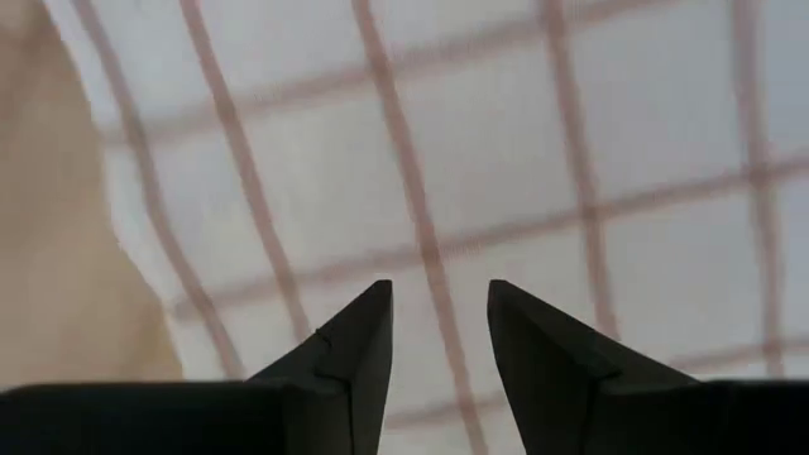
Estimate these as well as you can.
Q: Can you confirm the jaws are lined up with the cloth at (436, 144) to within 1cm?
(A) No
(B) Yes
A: A
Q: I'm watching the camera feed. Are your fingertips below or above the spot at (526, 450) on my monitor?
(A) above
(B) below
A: A
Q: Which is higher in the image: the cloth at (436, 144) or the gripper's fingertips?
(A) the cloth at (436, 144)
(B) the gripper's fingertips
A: A
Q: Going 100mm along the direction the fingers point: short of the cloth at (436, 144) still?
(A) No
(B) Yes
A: A
